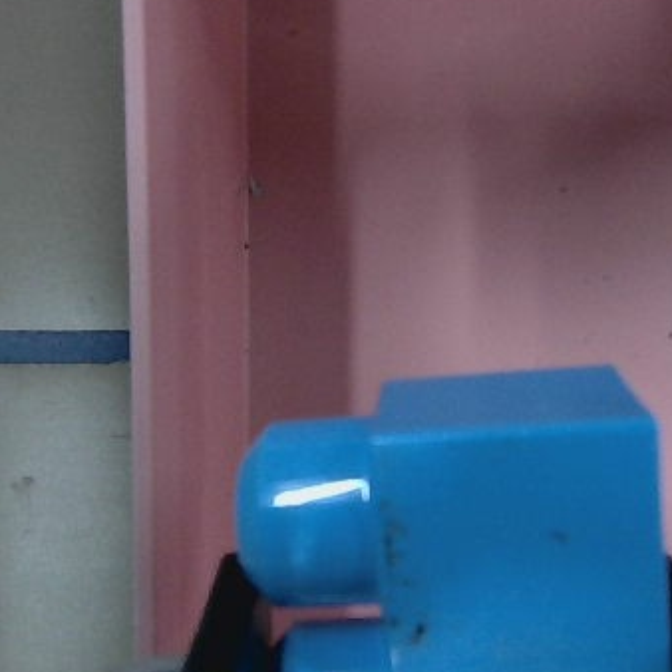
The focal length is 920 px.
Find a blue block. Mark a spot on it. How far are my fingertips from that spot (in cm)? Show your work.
Where the fingertips would meet: at (456, 591), depth ≈ 16.0 cm
Blue block: at (488, 509), depth ≈ 12.7 cm
Forward = object depth − fingertip depth = 12.7 − 16.0 = -3.3 cm
Right of the fingertips ≈ 0.2 cm
Down from the fingertips ≈ -2.3 cm
Total distance = √(forward² + right² + down²) = √((-3.3)² + 0.2² + (-2.3)²) = 4.0 cm
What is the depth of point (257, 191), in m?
0.275
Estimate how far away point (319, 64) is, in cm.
27.1
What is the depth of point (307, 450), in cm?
14.0
